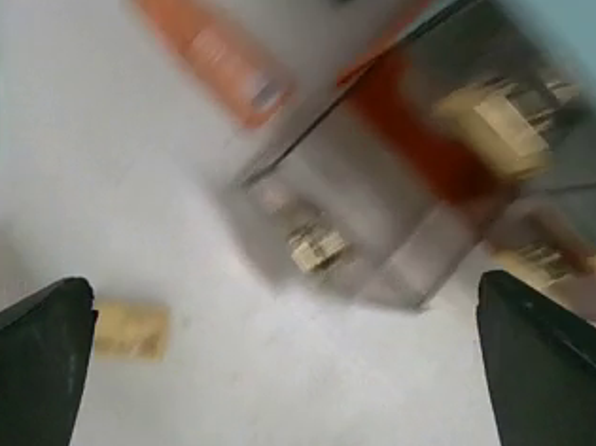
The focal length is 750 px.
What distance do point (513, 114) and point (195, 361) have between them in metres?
0.172

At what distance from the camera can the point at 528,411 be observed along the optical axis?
11.4 cm

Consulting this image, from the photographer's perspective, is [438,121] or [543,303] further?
[438,121]

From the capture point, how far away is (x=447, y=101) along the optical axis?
25.4cm

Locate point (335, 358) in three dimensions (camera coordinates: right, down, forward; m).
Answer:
(0.018, 0.062, 0.348)

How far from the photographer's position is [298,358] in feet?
1.125

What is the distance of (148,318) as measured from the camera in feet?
1.036

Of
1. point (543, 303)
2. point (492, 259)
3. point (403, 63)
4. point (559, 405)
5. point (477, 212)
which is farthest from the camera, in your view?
point (492, 259)

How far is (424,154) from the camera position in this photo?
0.353m

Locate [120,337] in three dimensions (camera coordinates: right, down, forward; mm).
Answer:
(-73, 47, 310)

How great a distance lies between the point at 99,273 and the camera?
322 mm

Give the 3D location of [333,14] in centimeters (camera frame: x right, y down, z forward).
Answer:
(1.8, -10.2, 36.0)

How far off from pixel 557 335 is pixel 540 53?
0.138 m

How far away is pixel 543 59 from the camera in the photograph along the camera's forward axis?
0.725 feet

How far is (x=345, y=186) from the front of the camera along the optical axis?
35.6 cm

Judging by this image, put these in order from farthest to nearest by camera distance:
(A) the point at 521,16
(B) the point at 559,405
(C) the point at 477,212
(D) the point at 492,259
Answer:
(D) the point at 492,259, (C) the point at 477,212, (A) the point at 521,16, (B) the point at 559,405

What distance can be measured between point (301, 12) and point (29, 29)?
12.4 centimetres

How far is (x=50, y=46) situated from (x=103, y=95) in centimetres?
3.1

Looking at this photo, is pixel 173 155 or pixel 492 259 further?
pixel 492 259

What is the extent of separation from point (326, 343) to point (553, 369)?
249mm

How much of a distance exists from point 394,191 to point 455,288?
0.185ft

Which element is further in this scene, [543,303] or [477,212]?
[477,212]

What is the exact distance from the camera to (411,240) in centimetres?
36.3
